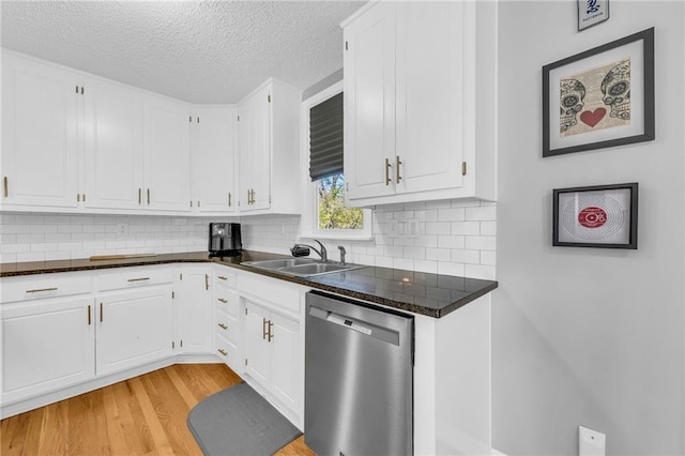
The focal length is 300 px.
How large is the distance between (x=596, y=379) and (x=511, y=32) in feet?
5.27

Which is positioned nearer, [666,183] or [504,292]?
[666,183]

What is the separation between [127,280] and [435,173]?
2.46m

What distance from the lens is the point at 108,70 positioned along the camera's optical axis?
2.38 m

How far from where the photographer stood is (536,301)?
1398mm

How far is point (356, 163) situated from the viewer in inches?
70.3

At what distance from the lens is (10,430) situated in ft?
5.96

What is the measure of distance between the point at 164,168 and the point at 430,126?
2582 mm

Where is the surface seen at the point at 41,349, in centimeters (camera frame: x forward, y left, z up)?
(203, 205, -83)

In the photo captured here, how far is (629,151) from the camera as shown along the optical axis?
3.76 feet

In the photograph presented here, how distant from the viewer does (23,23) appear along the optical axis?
71.8 inches

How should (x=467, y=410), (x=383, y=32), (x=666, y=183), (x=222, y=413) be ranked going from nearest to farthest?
(x=666, y=183) < (x=467, y=410) < (x=383, y=32) < (x=222, y=413)

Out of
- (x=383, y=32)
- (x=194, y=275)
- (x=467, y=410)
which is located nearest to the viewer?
(x=467, y=410)

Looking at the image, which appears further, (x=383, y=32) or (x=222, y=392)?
(x=222, y=392)

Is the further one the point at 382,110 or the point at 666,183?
the point at 382,110

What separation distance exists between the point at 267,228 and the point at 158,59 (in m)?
1.71

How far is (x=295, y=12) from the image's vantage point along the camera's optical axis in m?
1.74

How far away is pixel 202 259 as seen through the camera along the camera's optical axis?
2676 millimetres

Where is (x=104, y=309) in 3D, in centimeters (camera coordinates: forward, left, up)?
(227, 181, -62)

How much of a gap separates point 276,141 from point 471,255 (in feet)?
6.04

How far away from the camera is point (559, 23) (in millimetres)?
1311

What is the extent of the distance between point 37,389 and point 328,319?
2.14 m

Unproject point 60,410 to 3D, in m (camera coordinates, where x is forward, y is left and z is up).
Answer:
(2.02, 1.91, -1.24)
